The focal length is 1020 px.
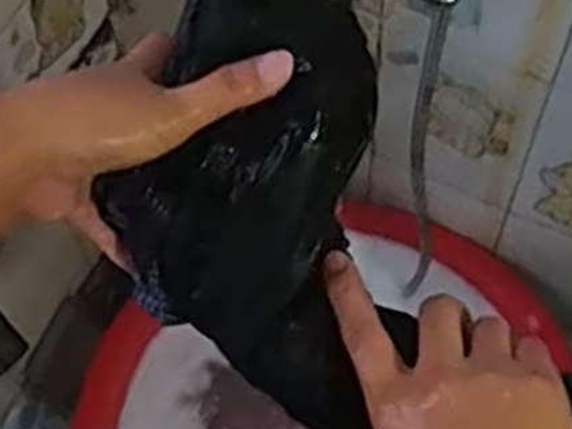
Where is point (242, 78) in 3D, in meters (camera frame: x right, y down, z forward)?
(-0.020, -0.063, 0.471)

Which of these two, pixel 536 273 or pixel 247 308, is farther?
pixel 536 273

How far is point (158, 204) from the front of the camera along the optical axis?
1.677ft

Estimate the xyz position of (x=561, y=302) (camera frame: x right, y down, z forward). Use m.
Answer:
(0.412, 0.133, 1.504)

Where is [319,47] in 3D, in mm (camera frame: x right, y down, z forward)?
(16, -81, 490)

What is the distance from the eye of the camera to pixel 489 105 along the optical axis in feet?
3.820

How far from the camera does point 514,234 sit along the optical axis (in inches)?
54.94

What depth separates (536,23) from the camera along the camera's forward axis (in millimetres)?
997

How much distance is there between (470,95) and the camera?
3.788 ft

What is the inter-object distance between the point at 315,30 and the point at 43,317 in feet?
3.732

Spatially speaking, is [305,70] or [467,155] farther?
[467,155]

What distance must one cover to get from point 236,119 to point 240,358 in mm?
124

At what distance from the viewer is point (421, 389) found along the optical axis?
0.477 metres

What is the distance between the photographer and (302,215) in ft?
1.651

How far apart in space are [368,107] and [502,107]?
673 mm

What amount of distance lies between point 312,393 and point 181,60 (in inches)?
7.05

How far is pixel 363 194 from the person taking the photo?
154.7cm

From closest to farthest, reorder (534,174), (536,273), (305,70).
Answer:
(305,70) < (534,174) < (536,273)

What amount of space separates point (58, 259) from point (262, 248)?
1.050m

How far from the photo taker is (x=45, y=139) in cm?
44.3

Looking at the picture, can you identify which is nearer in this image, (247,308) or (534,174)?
(247,308)

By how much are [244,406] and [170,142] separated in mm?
971

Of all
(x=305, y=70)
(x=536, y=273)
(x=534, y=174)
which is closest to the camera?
(x=305, y=70)
